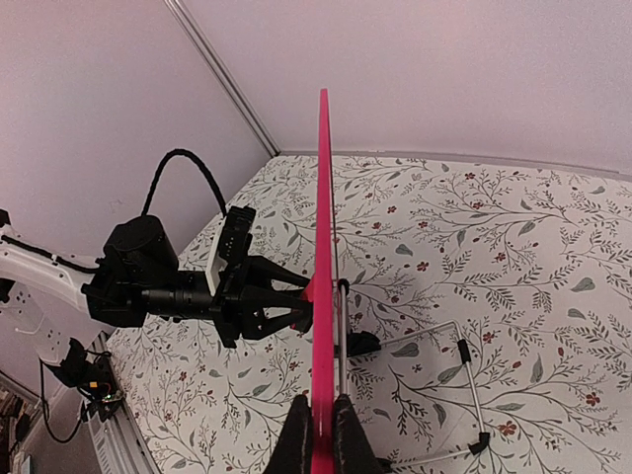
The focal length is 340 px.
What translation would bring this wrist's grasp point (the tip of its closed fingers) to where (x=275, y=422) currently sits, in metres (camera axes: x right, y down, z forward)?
(-0.055, 0.181, 0.282)

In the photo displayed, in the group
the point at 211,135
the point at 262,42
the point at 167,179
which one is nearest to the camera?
the point at 262,42

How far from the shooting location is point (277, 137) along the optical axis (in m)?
0.95

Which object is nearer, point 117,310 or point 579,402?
point 579,402

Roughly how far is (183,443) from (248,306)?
27.9cm

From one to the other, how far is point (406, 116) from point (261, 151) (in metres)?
0.54

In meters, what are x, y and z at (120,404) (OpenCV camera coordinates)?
(-0.386, 0.330, 0.524)

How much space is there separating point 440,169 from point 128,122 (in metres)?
0.73

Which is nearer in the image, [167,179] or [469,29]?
[469,29]

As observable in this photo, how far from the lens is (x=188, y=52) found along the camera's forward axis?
782 millimetres

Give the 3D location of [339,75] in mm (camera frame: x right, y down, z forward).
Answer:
(43, -321, 623)

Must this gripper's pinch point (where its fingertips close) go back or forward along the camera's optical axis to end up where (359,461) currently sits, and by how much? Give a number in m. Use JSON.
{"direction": "back", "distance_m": 0.034}

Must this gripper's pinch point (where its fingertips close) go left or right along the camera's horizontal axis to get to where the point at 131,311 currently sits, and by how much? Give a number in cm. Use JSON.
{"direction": "left", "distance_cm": 21.6}

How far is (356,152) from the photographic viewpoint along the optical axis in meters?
0.75

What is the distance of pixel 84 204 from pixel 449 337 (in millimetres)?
823

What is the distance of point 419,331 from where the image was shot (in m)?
0.38

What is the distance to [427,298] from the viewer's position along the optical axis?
0.40 m

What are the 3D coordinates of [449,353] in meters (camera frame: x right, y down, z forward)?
(0.146, 0.130, 0.338)

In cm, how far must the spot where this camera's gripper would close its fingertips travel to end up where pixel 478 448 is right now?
26.1

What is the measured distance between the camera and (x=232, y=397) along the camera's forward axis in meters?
0.43

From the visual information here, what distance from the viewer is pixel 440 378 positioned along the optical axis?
12.71 inches

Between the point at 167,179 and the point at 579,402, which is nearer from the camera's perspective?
the point at 579,402

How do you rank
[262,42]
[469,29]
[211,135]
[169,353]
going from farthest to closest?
[211,135] > [262,42] > [169,353] > [469,29]

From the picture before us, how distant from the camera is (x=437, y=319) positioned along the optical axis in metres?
0.38

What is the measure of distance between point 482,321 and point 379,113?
1.496 ft

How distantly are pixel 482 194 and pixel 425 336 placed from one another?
247 mm

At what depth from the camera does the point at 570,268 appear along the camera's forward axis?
12.67 inches
